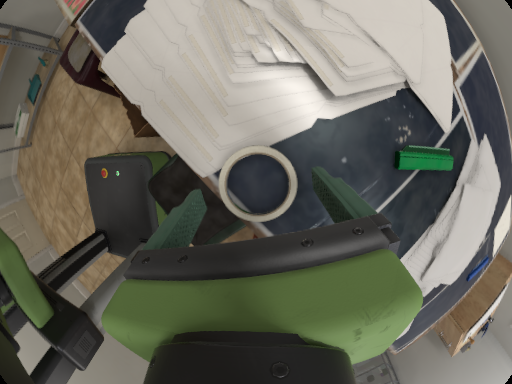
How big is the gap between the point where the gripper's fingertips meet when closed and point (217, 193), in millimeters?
72

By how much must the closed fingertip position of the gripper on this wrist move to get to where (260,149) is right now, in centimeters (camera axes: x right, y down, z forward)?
(0.4, -4.6, 2.7)

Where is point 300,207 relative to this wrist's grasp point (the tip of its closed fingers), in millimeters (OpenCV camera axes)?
(56, 23, 53)

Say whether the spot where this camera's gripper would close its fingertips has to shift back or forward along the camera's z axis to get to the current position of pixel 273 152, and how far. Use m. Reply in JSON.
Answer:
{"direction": "forward", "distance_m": 0.028}

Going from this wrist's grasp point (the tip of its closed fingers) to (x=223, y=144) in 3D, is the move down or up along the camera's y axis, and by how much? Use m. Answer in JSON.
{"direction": "up", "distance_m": 0.054}

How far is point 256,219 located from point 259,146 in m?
0.09

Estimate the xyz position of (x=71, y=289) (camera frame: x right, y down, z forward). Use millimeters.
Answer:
(-2119, 1120, 1218)

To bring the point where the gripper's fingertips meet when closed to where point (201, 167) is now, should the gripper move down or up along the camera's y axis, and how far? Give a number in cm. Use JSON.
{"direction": "up", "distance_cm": 2.8}

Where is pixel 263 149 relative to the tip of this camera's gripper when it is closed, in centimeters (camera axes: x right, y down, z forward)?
(0.8, -4.6, 2.7)

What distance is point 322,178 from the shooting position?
0.15 metres

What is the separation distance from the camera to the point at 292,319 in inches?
1.55

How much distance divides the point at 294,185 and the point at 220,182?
3.51 inches

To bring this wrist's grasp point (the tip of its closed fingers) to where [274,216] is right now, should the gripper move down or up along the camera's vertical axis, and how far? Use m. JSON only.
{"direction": "down", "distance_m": 0.033}

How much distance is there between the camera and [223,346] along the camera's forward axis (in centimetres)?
2.9

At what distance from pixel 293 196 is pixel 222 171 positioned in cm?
9.1

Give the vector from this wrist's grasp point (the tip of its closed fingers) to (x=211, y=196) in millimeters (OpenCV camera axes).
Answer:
(-122, 15, 322)

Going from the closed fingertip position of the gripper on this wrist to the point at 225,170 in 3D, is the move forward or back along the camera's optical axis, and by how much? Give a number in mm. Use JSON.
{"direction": "forward", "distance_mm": 36}

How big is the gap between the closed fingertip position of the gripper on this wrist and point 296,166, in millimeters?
68

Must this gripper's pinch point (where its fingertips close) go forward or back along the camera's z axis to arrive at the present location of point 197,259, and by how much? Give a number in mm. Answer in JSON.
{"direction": "back", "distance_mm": 116}

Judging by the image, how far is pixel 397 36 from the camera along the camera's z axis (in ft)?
0.48
